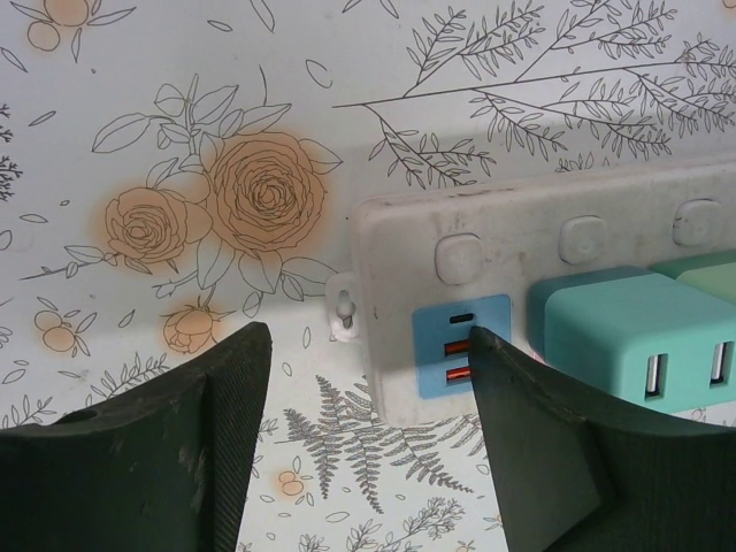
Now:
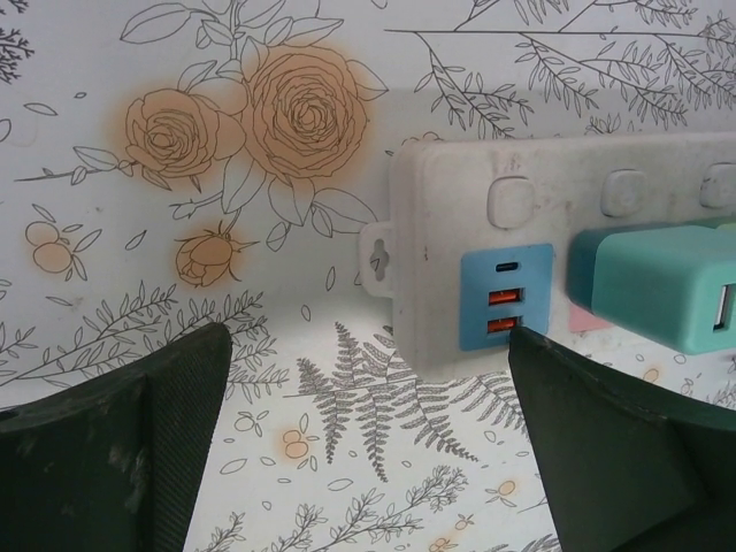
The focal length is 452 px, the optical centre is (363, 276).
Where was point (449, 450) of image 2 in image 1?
[441, 483]
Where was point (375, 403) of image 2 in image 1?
[363, 444]
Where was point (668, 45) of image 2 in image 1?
[641, 77]
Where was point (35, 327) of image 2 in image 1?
[52, 396]
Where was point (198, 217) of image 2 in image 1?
[178, 295]
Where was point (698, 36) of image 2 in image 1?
[675, 62]
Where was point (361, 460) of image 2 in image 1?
[355, 495]
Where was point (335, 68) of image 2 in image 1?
[288, 149]
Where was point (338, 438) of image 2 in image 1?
[331, 476]
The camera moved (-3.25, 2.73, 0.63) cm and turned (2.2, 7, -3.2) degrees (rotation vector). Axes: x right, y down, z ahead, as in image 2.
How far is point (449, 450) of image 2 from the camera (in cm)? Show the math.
In image 1: (441, 483)
Lens distortion: small
With the camera's turn undone = (441, 483) rotated by (-2.2, -7, 3.2) degrees = (374, 504)
Disparity in x = 374 − 449 = -75 px
Pixels from centre = 374 − 363 = 11 px
Depth = (focal length × move right − pixels from centre × move ahead) ÷ disparity = (452 × (-3.25) − 11 × 0.63) ÷ (-75) = (-1469 − 6.93) ÷ (-75) = -1475.93 ÷ (-75) = 19.7 cm
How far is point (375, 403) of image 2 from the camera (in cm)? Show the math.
In image 1: (363, 444)
Lens distortion: small
With the camera's turn undone = (363, 444) rotated by (-2.2, -7, 3.2) degrees = (297, 464)
Disparity in x = 297 − 375 = -78 px
Pixels from centre = 297 − 363 = -66 px
Depth = (focal length × move right − pixels from centre × move ahead) ÷ disparity = (452 × (-3.25) − (-66) × 0.63) ÷ (-78) = (-1469 − (-41.58)) ÷ (-78) = -1427.42 ÷ (-78) = 18.3 cm
